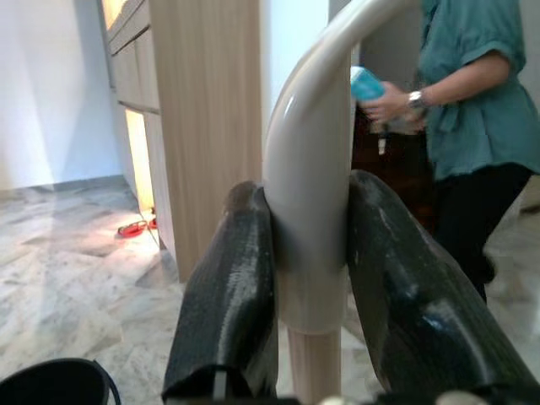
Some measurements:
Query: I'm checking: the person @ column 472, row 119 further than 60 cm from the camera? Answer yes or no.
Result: Yes
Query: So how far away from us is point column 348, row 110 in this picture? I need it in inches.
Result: 2.9
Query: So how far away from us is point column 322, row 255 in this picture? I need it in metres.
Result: 0.084
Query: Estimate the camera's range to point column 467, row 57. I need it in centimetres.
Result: 93.3
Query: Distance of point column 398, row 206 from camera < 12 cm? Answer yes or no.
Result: Yes
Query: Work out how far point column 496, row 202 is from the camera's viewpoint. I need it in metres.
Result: 1.002
